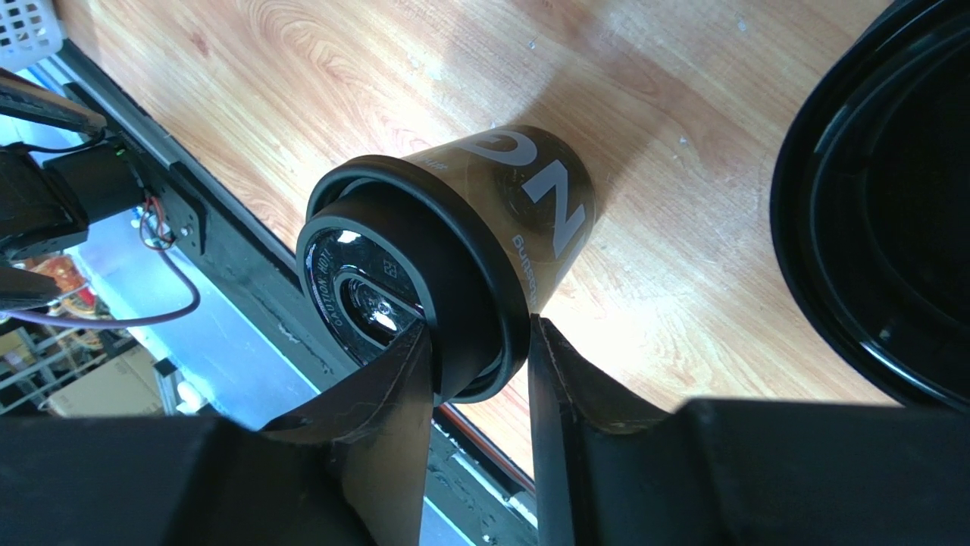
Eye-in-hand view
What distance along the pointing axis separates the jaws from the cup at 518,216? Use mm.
26 millimeters forward.
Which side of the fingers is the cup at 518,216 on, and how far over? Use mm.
Roughly 13 millimeters right for the cup at 518,216.
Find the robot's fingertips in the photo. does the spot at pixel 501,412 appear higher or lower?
In the photo, the spot at pixel 501,412 appears lower than the robot's fingertips.
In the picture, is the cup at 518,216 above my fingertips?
Yes.
